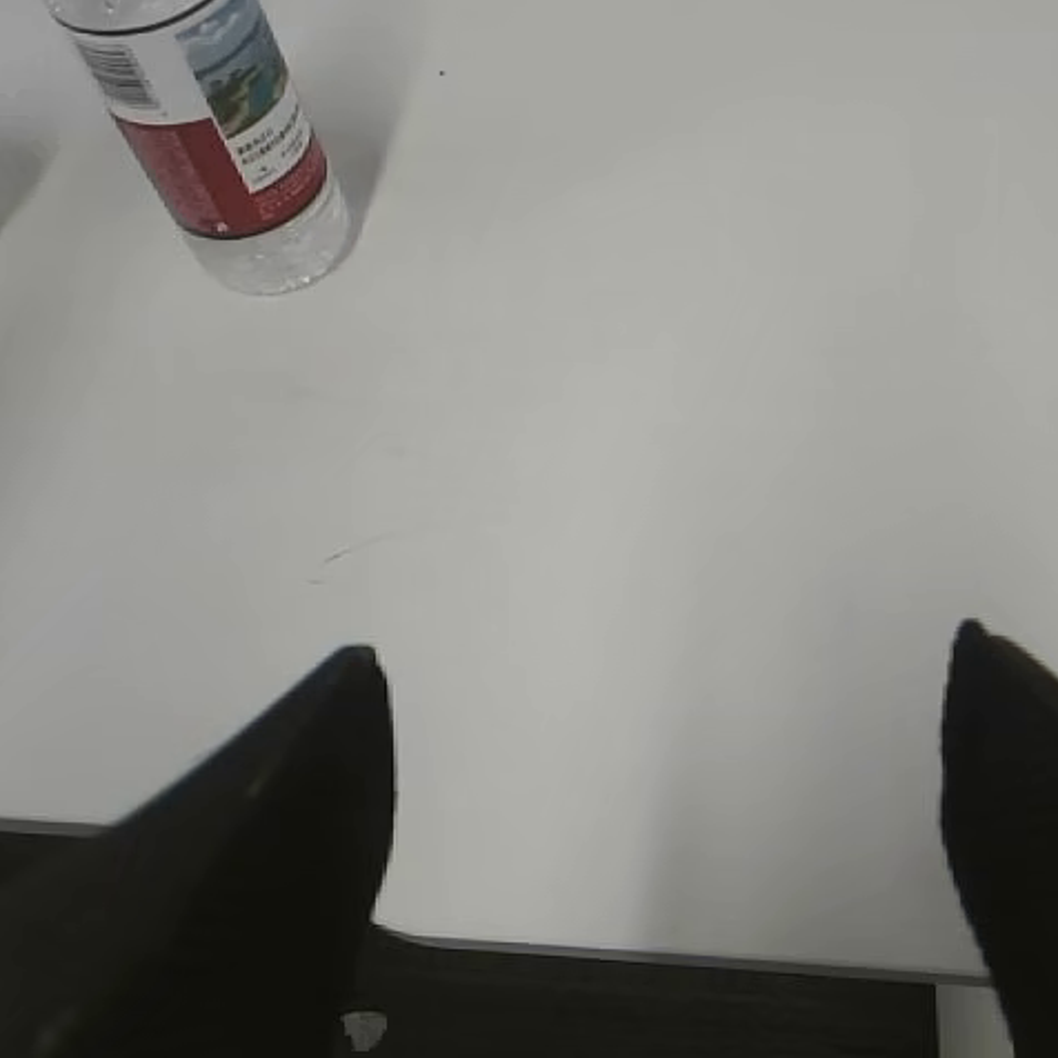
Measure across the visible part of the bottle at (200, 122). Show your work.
Real size ≈ 6.0 cm
Opposite edges: (139, 158), (285, 73)
Size in pixels = √((285 - 139)² + (158 - 73)²) = 169 px
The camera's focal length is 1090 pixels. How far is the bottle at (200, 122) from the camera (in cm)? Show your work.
Depth = focal length · real size / size in pixels = 1090 · 6.0 / 169 = 38.7 cm
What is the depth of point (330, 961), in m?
0.101
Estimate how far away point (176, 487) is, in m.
0.408
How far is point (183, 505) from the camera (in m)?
0.404
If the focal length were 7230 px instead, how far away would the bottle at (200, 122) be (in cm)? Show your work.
Depth = focal length · real size / size in pixels = 7230 · 6.0 / 169 = 256.7 cm
